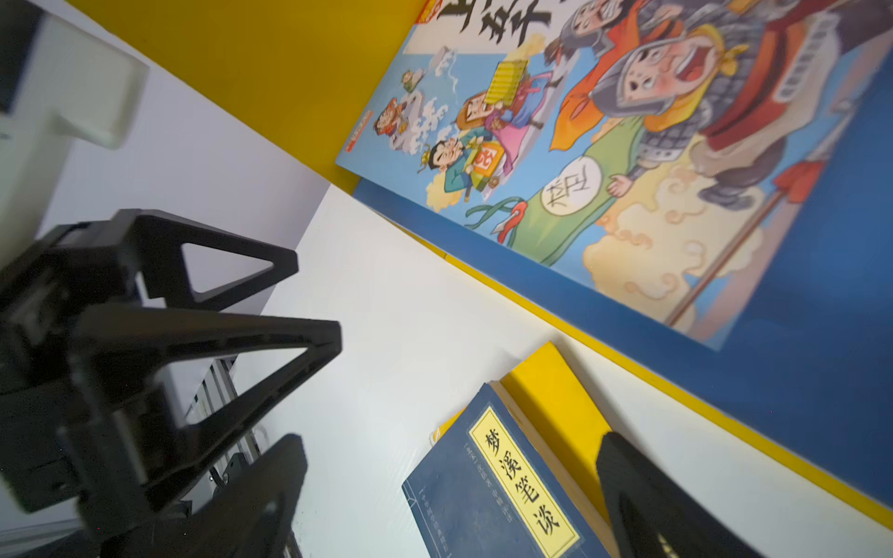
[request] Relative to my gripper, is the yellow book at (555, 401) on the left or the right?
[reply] right
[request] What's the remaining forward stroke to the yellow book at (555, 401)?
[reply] 11.7 centimeters
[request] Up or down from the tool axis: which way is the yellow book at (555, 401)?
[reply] down
